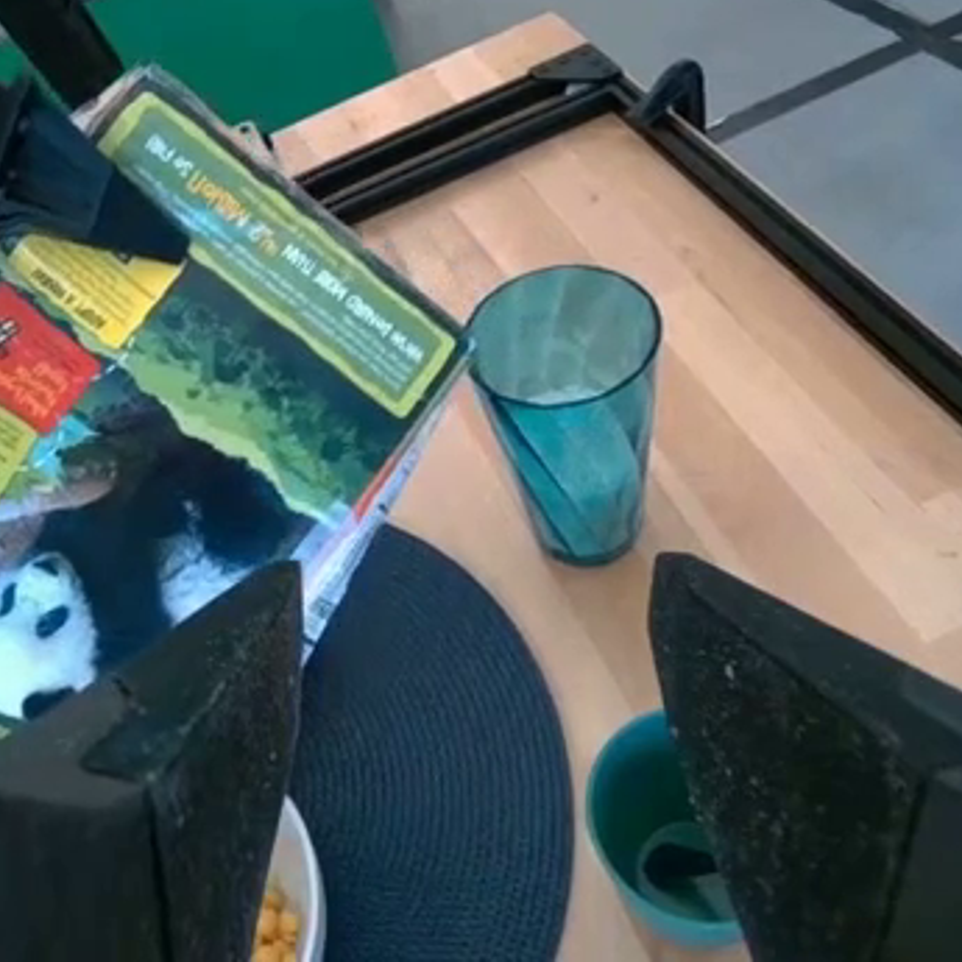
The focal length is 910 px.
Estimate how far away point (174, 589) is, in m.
0.32
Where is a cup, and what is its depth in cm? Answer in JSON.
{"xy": [567, 324], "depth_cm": 45.7}
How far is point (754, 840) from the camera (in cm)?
8.1
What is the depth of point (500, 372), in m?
0.46
